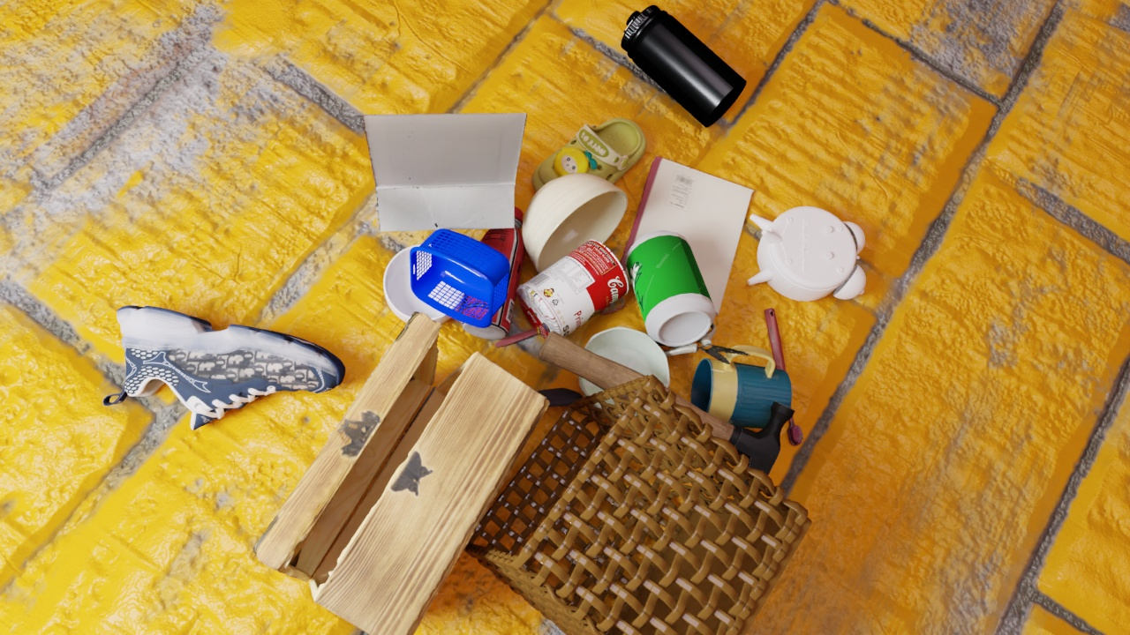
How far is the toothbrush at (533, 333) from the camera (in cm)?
106.6
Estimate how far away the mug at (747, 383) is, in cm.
101.8
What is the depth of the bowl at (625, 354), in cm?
102.6
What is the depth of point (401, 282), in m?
1.010
